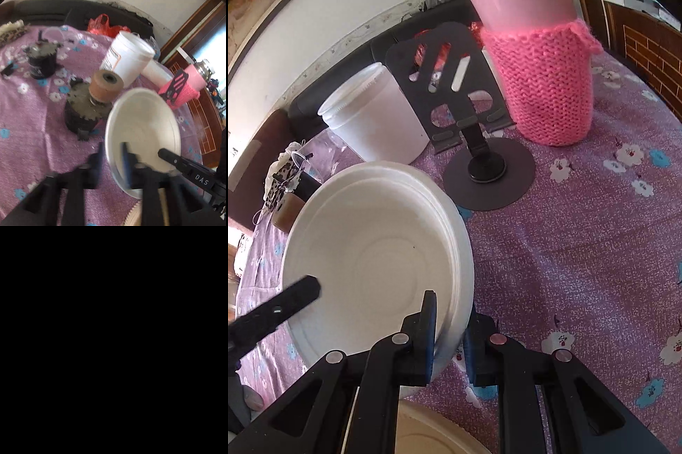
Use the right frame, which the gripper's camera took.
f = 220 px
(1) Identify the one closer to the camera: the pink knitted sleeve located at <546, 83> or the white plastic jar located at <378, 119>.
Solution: the pink knitted sleeve
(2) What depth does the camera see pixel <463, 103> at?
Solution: 5.2 inches
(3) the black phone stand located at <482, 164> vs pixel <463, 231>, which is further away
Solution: the black phone stand located at <482, 164>
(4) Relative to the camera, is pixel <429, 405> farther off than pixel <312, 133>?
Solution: no
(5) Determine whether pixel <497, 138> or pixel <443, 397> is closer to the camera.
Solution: pixel <443, 397>
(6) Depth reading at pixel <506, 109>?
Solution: 5.3 inches
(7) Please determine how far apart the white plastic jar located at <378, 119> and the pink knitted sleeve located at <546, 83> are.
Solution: 5.9 inches
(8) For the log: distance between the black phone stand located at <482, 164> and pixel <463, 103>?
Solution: 2.7 inches
